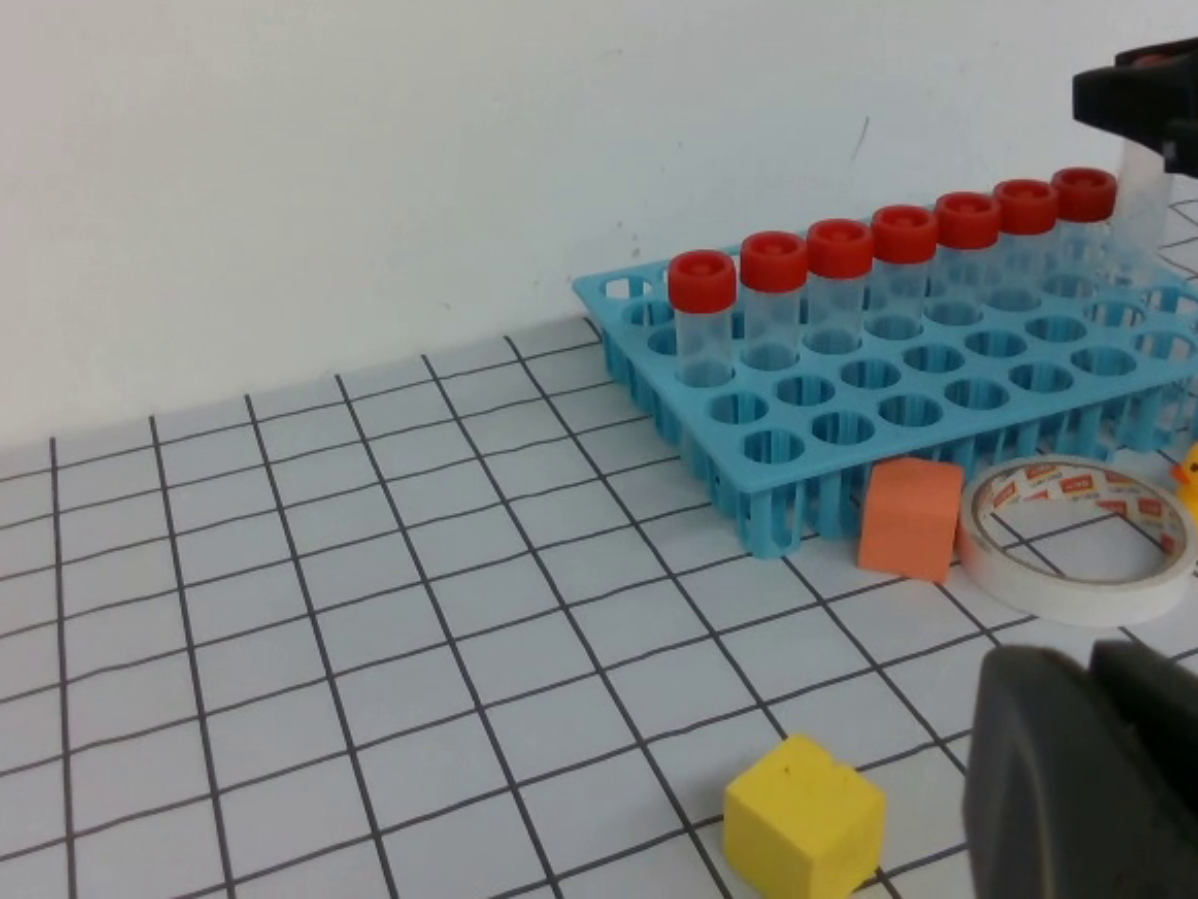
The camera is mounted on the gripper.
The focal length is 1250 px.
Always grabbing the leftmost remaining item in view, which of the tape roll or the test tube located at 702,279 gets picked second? the tape roll
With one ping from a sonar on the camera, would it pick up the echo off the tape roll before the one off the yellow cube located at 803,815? no
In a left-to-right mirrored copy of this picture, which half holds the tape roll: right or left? left
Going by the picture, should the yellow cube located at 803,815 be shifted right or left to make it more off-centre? right
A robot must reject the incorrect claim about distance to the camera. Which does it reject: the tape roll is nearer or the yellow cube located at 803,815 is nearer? the tape roll is nearer
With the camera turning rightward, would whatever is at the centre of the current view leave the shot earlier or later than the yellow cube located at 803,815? earlier
